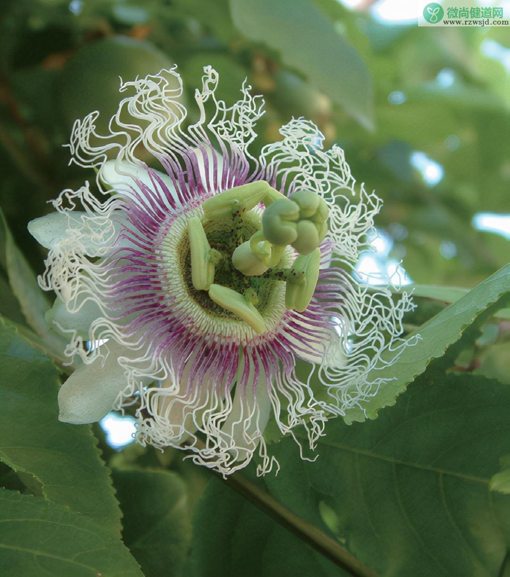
Q1. At what distance from the camera does the passion flower located at (213,277) appear? Answer in a sentence.
A1. It's about 0.200 m away.

Q2. At what distance from the camera does the flower center disc located at (227,270) appear? Answer in a sentence.
A2. It's about 0.205 m away.

Q3. At what distance from the camera does the stamen located at (201,255) appear? Answer in a sentence.
A3. It's about 0.197 m away.

Q4. At what distance from the camera does the white petal located at (77,230) appear? Answer in a sentence.
A4. It's about 0.193 m away.

Q5. At what distance from the camera does the point at (59,241) appear? Answer in a sentence.
A5. It's about 0.193 m away.

Q6. At what distance from the camera does the point at (118,44) appear? Answer in a sentence.
A6. It's about 0.248 m away.

Q7. What's the length of the vector from the flower center disc located at (227,270) to the white petal located at (77,230)? Tell me briefly.
A7. Estimated: 0.029 m.

